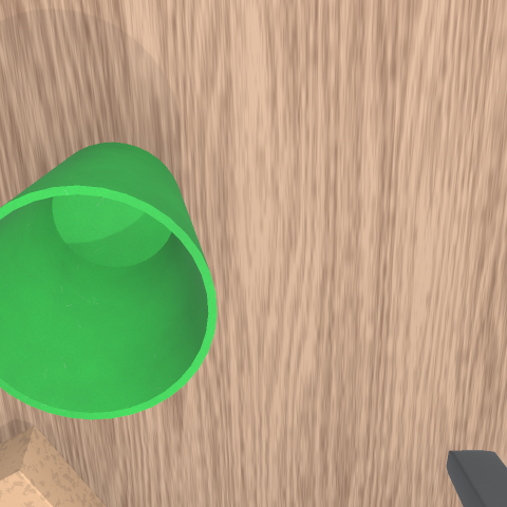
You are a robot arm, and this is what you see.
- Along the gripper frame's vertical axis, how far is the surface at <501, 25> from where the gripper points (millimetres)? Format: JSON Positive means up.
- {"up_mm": 42}
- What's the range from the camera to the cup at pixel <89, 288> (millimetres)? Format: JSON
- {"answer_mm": 325}
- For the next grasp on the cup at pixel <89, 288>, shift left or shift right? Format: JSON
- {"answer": "left"}
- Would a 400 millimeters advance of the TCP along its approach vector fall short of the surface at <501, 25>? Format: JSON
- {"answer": false}
